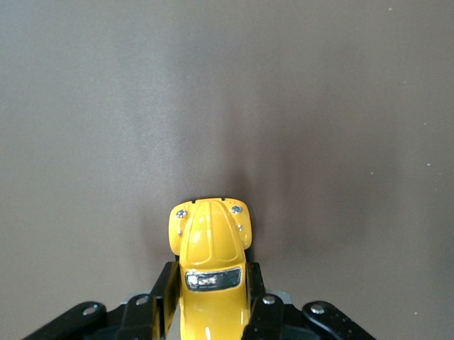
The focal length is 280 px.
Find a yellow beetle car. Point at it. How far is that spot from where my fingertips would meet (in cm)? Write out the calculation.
Where the fingertips would meet: at (211, 276), depth ≈ 16.4 cm
Yellow beetle car: at (210, 229), depth ≈ 14.6 cm
Ahead = object depth - fingertip depth = 14.6 - 16.4 = -1.8 cm
Right of the fingertips ≈ 0.0 cm
Down from the fingertips ≈ -3.2 cm
Total distance = √(ahead² + right² + down²) = √((-1.8)² + 0.0² + (-3.2)²) = 3.7 cm
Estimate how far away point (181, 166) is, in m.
0.163
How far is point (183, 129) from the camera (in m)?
0.159
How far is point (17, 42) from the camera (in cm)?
15.0
